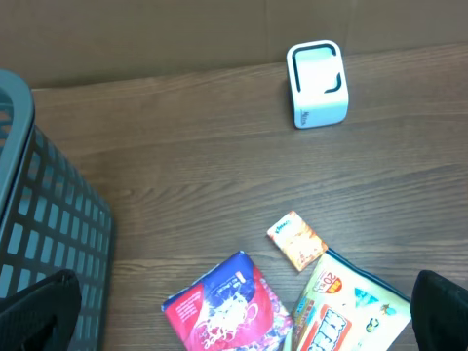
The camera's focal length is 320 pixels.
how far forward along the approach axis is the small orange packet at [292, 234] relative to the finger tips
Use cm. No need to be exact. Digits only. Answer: 31
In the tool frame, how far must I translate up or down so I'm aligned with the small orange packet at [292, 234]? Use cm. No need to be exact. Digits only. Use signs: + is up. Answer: -21
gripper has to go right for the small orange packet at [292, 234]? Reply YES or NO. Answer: YES
